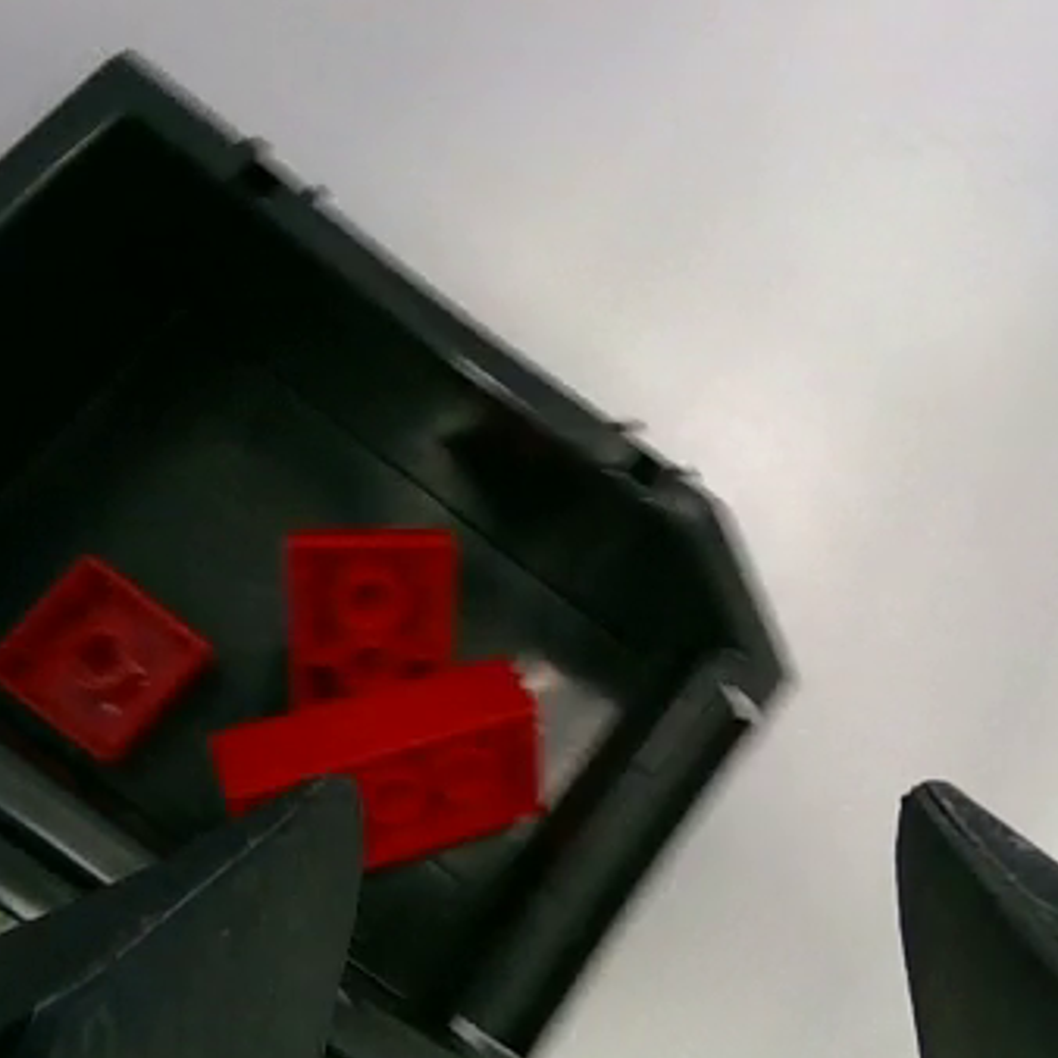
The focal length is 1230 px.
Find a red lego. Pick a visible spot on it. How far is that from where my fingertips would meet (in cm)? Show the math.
Where the fingertips would meet: at (619, 806), depth ~ 14.9 cm
Red lego: at (101, 655), depth ~ 25.2 cm
Forward = object depth - fingertip depth = 25.2 - 14.9 = 10.3 cm
Right of the fingertips ~ -11.1 cm
Down from the fingertips ~ -1.9 cm
Total distance = sqrt(forward**2 + right**2 + down**2) = sqrt(10.3**2 + (-11.1)**2 + (-1.9)**2) = 15.3 cm
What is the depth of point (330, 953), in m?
0.137
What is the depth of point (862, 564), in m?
0.327
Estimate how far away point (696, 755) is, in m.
0.266
